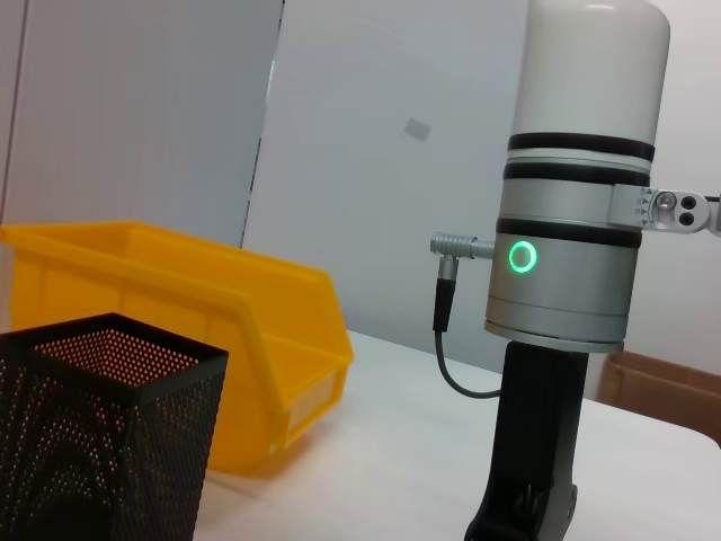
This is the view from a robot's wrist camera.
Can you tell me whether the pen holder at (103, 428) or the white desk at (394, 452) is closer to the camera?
The pen holder
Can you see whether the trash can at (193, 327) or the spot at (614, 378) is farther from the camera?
The spot at (614, 378)
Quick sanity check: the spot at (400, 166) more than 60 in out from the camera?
No
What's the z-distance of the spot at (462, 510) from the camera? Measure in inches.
About 18.5 in
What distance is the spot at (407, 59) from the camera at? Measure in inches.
About 34.8 in
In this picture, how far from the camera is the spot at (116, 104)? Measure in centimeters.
About 62.5 cm
